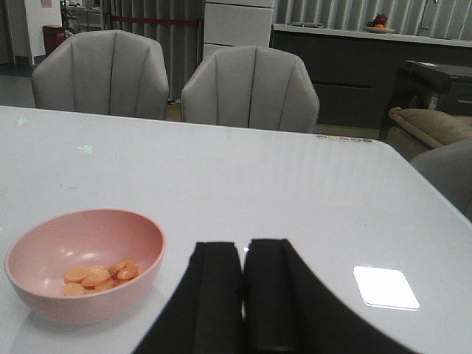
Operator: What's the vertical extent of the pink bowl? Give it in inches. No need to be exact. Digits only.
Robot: 2
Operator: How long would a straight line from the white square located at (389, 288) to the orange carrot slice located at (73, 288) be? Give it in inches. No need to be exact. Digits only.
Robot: 13
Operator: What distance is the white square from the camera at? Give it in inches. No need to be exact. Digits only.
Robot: 16
